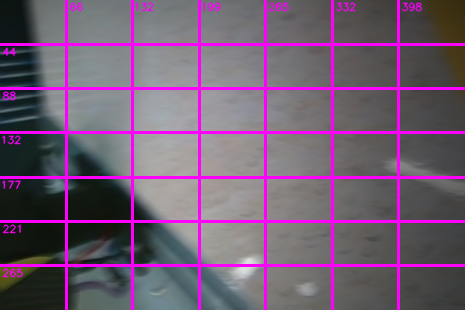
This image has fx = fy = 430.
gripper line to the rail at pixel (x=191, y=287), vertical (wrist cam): down: 213mm
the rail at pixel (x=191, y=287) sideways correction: left: 67mm
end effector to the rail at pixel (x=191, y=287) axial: 189mm
